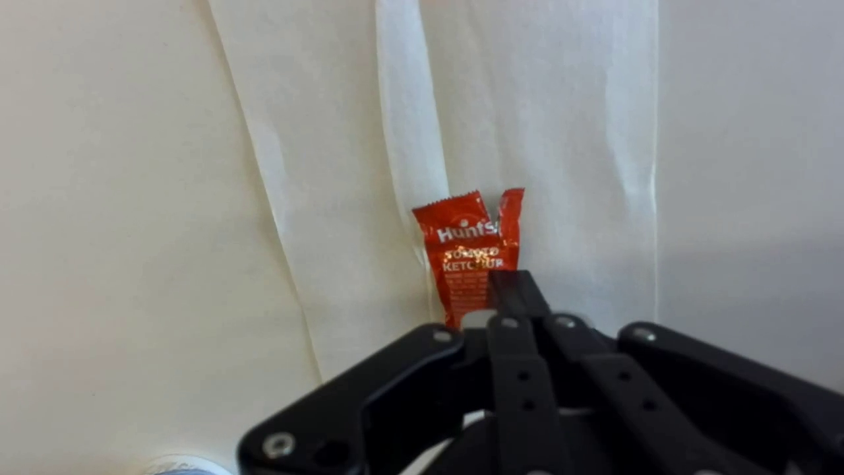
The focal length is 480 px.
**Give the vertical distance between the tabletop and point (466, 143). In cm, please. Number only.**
0.0

